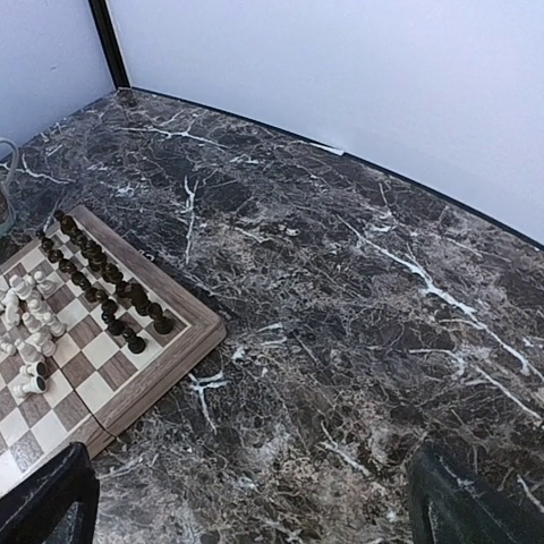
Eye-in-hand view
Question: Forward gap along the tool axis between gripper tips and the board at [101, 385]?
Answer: Approx. 7.1 inches.

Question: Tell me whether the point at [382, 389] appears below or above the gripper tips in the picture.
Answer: In the picture, the point at [382, 389] is above the gripper tips.

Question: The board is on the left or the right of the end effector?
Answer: Left for the board.

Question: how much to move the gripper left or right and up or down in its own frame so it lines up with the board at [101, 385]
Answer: Shift 5.3 inches left and 5.5 inches down.

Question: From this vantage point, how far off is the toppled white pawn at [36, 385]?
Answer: Close to 12.1 inches.

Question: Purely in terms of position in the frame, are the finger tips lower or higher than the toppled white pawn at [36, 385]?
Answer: In the frame, the finger tips appear lower than the toppled white pawn at [36, 385].

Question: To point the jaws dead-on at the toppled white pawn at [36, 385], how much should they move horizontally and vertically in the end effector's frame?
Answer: Shift 7.7 inches left and 5.4 inches down.

